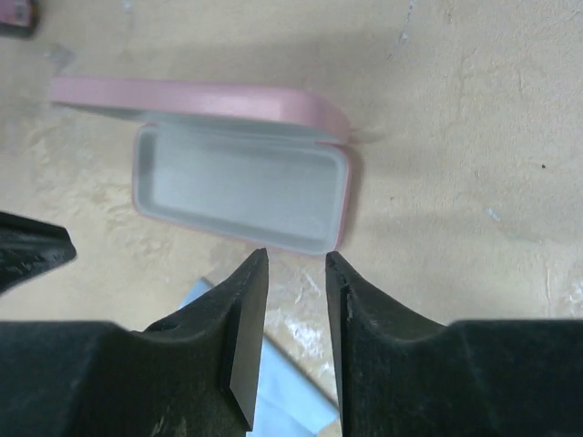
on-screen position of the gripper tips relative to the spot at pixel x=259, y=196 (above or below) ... below
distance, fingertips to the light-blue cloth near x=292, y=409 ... 6.0 inches
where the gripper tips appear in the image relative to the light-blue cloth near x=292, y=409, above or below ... above
